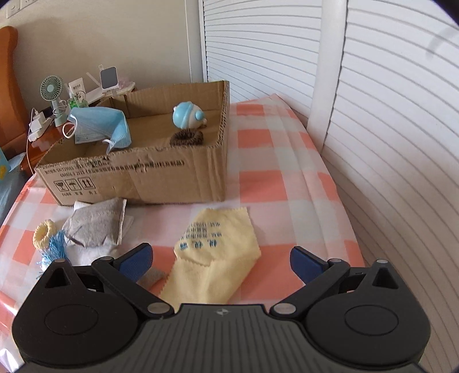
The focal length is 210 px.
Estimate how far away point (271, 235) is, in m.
0.214
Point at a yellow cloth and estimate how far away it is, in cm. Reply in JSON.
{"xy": [217, 251], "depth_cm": 20.7}
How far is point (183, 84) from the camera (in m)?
0.371
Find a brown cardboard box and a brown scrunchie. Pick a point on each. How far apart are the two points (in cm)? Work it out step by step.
Brown cardboard box: at (150, 171), depth ≈ 21.0 cm
Brown scrunchie: at (188, 136), depth ≈ 30.8 cm
Difference in the image plane ≈ 6.8 cm
Depth difference = 30.8 − 21.0 = 9.8 cm
Straight-line distance = √(difference in the image plane² + depth difference²) = √(6.8² + 9.8²) = 11.9 cm
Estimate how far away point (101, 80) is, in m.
0.605
